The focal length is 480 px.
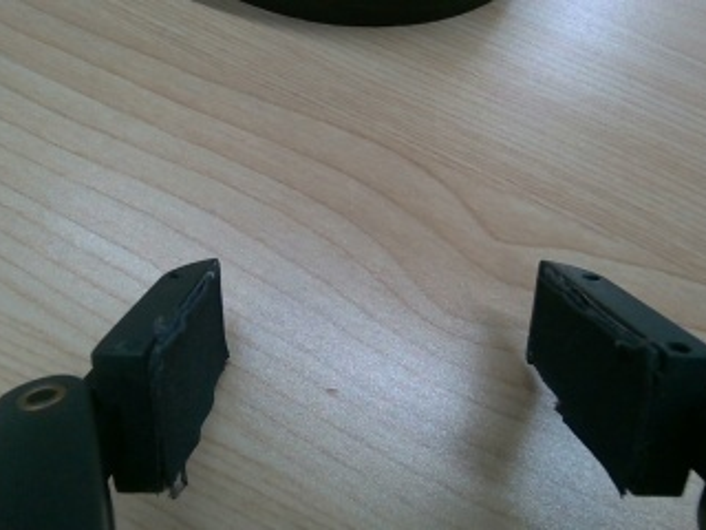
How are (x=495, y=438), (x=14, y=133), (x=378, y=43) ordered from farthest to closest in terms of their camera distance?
(x=378, y=43)
(x=14, y=133)
(x=495, y=438)

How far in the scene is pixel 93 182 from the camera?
12.3cm

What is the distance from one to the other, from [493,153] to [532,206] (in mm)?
19

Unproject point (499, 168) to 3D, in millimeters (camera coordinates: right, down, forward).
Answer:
(41, -27, 135)

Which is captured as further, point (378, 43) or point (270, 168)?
point (378, 43)

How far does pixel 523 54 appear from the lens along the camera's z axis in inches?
6.13

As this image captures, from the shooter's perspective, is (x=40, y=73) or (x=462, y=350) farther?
(x=40, y=73)

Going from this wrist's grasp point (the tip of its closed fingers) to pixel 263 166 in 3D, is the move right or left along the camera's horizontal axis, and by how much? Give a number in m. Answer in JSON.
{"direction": "left", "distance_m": 0.029}

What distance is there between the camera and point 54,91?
0.135 m

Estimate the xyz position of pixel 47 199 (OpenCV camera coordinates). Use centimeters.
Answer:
(-7.8, -1.7, 11.9)

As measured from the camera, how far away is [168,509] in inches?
3.63

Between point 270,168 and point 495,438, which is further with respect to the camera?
point 270,168

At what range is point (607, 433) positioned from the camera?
74mm

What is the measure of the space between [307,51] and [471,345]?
102 millimetres

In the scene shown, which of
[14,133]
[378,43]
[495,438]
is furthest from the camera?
[378,43]

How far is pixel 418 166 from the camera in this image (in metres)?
0.133

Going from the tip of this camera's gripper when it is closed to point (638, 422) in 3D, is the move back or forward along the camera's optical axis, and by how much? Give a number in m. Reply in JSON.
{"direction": "back", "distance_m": 0.045}

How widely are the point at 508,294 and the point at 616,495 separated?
0.047 meters

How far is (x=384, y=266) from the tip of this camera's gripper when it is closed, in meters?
0.009

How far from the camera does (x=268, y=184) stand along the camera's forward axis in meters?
0.127

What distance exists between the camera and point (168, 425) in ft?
0.214

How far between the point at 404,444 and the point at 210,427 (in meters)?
0.041

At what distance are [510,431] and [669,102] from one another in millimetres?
118

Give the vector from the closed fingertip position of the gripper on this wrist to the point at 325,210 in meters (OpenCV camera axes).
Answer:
(-0.012, -0.020, 0.012)

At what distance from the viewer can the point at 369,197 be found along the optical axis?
0.417 ft

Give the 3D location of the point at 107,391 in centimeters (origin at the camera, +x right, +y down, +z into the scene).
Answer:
(-3.2, 1.7, 6.2)

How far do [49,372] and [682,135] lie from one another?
0.181 meters
